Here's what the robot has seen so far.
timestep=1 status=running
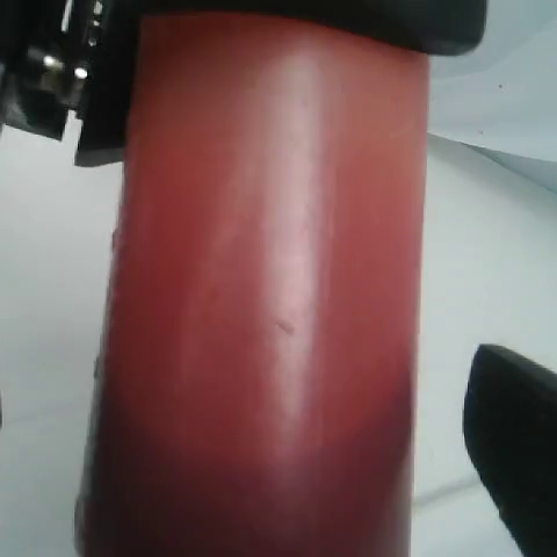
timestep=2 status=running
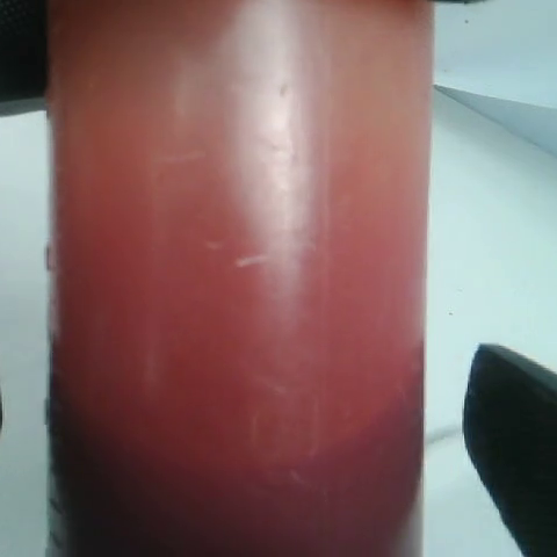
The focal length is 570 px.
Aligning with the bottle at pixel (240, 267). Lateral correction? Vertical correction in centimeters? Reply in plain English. Move 0.1 cm to the right and 4.4 cm up.
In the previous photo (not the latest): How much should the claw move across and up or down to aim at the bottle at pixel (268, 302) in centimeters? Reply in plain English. Needs 0.5 cm to the right and 3.5 cm up to point at the bottle at pixel (268, 302).
